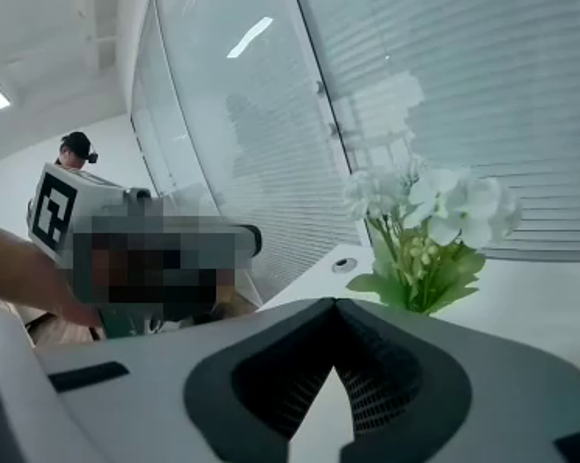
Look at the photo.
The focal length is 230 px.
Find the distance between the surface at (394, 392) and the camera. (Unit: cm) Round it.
Around 7 cm.
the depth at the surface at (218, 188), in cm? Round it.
133 cm from the camera.
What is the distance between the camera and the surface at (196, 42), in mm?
Looks like 837 mm.
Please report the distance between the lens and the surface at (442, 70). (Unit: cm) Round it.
The depth is 29 cm.
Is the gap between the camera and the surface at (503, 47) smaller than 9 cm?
no
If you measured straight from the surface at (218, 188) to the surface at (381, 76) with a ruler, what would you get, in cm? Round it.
Looks like 112 cm.
